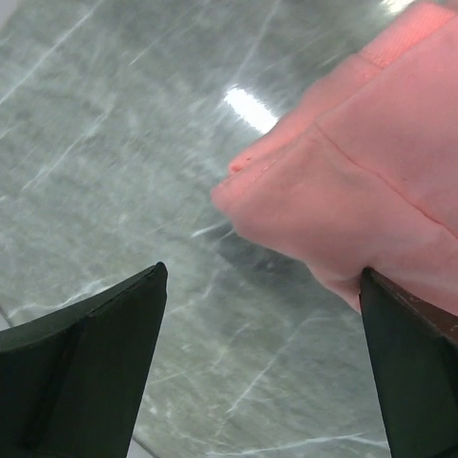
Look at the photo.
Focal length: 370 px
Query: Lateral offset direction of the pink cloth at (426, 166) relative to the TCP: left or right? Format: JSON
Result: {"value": "right"}
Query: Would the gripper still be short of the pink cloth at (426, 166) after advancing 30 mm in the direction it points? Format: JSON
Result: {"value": false}
